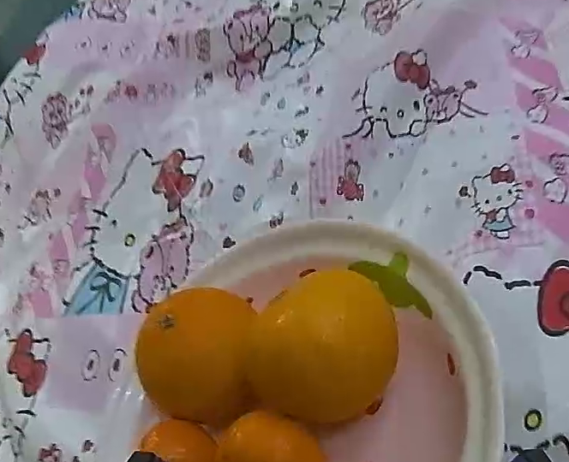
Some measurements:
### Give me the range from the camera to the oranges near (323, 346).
about 0.185 metres

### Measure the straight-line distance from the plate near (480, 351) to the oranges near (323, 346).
about 0.056 metres

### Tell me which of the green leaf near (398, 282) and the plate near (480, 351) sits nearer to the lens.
the plate

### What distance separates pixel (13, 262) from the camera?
about 0.392 metres

